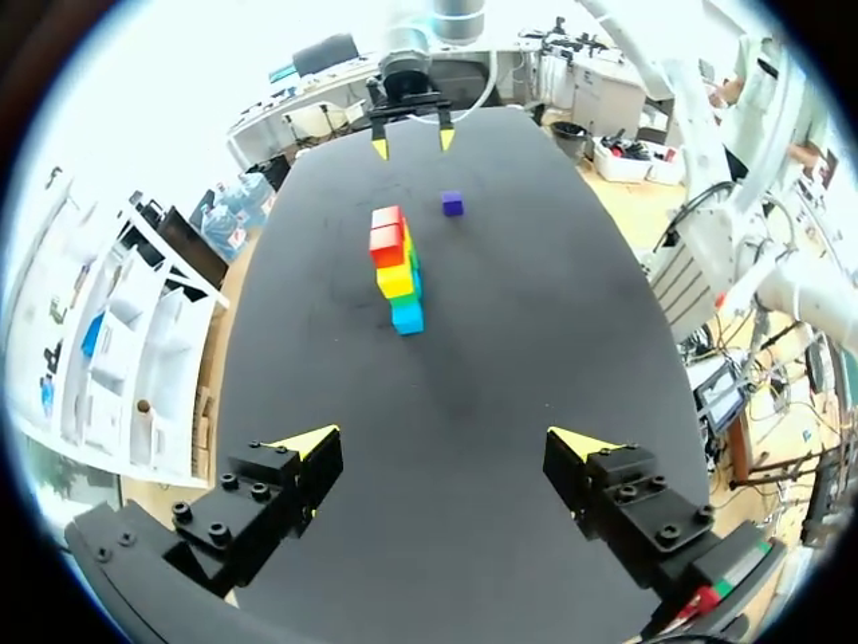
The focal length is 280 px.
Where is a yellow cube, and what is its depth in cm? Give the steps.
Position in the image: (394, 281)
Opposite edges: (391, 266), (404, 296)
Apparent span = sqrt((404 - 391)^2 + (296 - 266)^2) = 33 px
Physical span ≈ 3.4 cm
Depth = focal length * physical span / apparent span = 280 * 3.4 / 33 = 28.8 cm
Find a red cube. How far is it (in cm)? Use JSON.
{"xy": [385, 240], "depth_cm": 26.3}
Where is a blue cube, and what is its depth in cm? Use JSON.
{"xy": [406, 315], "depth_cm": 32.4}
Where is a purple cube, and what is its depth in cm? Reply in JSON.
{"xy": [451, 200], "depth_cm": 40.5}
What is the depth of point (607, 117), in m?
1.253
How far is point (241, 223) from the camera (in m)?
1.725
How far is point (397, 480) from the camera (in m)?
0.269
